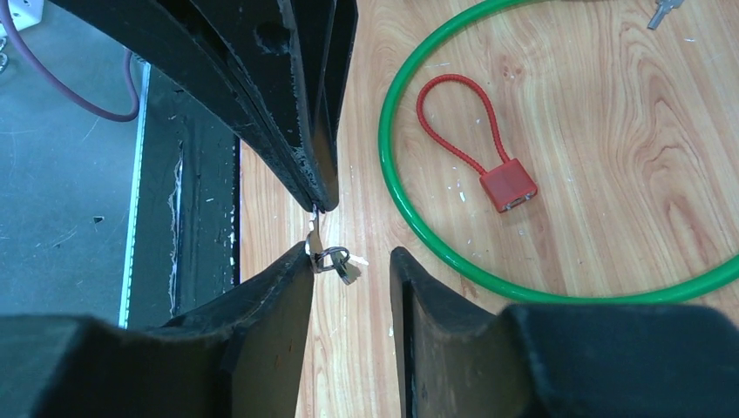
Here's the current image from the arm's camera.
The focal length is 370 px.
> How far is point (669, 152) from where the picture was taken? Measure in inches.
It's about 11.0 inches away.
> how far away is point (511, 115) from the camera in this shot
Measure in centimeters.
Maybe 32.1 centimeters.
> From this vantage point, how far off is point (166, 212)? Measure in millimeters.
Roughly 390 millimeters.
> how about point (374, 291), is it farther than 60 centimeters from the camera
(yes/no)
no
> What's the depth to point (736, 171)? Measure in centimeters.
It's 26.5 centimeters away.
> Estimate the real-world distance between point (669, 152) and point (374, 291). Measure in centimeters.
Close to 25.1 centimeters.
